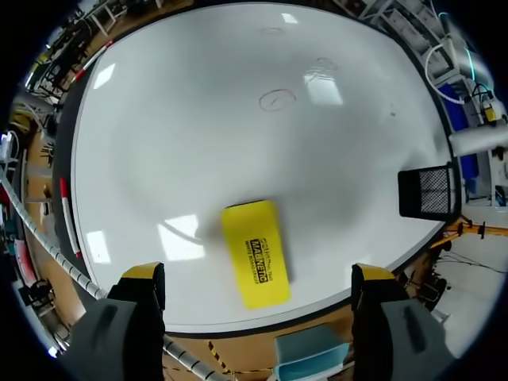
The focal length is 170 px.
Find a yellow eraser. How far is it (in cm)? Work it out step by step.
Position in the image: (249, 224)
Edges: (232, 259), (282, 250)
Apparent size = √((282 − 232)² + (259 − 250)²) = 51 px
Real size ≈ 4.6 cm
Depth = focal length × real size ÷ apparent size = 170 × 4.6 ÷ 51 = 15.3 cm
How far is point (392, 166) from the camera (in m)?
0.191
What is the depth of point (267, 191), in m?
0.172
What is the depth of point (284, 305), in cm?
17.3
